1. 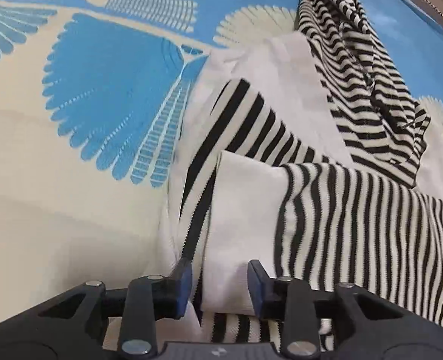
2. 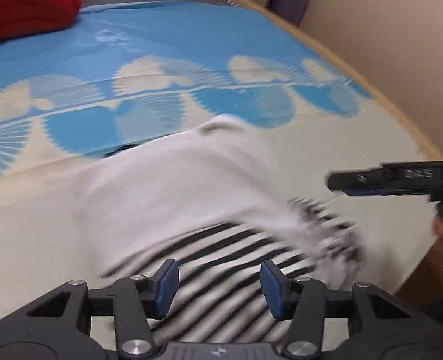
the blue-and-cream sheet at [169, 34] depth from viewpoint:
0.726 m
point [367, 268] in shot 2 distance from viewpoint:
0.377 m
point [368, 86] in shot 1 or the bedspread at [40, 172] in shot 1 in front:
the bedspread at [40, 172] in shot 1
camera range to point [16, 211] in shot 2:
0.289 m
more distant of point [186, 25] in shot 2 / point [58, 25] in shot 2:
point [186, 25] in shot 2
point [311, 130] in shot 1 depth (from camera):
0.246 m
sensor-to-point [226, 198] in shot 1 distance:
0.180 m
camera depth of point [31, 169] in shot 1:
0.190 m
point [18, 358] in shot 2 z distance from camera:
0.042 m
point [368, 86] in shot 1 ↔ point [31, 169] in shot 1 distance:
0.373 m
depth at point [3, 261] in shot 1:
0.163 m
